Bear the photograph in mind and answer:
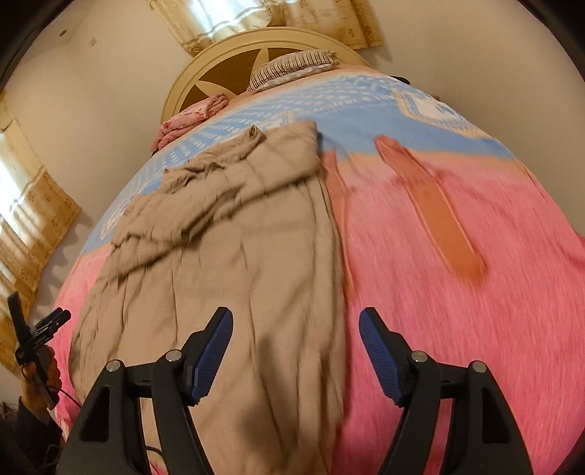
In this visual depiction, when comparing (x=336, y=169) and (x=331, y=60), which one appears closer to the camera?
(x=336, y=169)

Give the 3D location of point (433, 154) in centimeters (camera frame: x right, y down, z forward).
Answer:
(19.4, -13.8, 24.9)

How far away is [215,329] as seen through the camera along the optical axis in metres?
0.09

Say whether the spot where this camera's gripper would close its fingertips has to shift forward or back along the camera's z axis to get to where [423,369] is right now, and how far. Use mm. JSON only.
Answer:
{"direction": "back", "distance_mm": 68}

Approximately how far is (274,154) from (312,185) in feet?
0.31

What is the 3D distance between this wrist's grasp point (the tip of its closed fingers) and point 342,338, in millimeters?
48

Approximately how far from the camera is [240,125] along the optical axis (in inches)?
26.39

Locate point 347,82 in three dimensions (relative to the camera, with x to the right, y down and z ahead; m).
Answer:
(0.194, -0.637, 0.645)

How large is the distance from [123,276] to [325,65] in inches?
57.21

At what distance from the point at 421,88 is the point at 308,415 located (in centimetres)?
208.8

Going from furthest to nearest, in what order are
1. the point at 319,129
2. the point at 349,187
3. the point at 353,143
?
the point at 319,129 > the point at 353,143 > the point at 349,187

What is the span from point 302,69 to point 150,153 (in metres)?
1.75

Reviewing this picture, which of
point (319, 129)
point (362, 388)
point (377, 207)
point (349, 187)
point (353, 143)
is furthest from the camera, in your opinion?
point (319, 129)

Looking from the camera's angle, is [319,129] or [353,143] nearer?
[353,143]

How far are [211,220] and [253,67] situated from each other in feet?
5.48

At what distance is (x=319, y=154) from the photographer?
0.34 metres

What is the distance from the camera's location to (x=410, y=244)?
0.18 metres

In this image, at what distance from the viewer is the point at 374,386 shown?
0.13 metres

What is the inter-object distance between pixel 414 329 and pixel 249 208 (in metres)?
0.23

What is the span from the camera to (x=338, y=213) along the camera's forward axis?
0.798 ft

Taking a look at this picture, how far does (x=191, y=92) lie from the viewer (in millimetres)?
1364

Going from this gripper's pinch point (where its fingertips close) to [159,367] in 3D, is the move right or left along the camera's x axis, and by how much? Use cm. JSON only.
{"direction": "left", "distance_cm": 4.9}

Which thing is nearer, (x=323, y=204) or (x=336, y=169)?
(x=323, y=204)

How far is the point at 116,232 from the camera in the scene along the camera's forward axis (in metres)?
0.40

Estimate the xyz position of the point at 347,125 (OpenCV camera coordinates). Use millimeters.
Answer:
(99, -240, 370)

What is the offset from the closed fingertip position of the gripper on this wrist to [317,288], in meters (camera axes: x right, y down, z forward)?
(0.016, -0.008, 0.046)

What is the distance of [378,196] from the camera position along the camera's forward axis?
237mm
